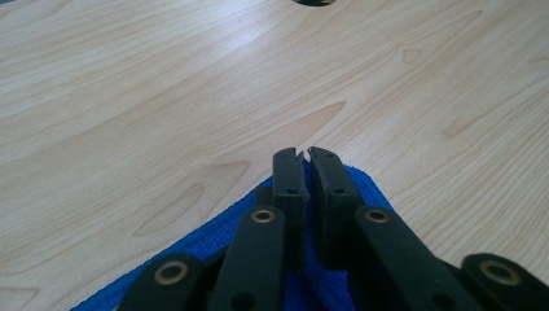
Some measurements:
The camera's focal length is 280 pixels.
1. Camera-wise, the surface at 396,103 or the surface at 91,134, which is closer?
Between the surface at 396,103 and the surface at 91,134, the one more in the foreground is the surface at 91,134.
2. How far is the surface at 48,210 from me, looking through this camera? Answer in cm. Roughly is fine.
Along the camera's viewing axis, the surface at 48,210 is 12 cm out.
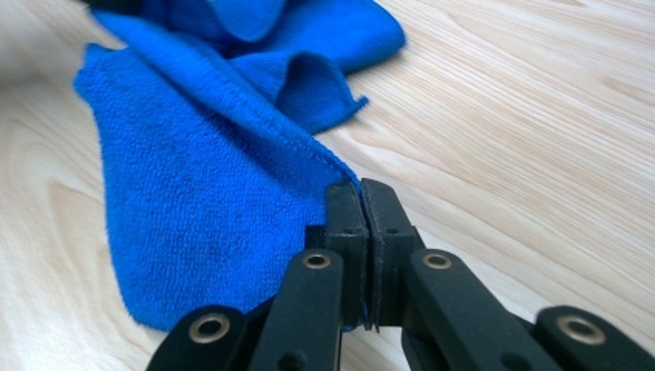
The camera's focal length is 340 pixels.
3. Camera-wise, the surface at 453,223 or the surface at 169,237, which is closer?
Between the surface at 453,223 and the surface at 169,237, the one more in the foreground is the surface at 169,237.
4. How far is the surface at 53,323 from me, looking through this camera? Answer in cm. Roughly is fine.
Along the camera's viewing axis, the surface at 53,323 is 14 cm out.
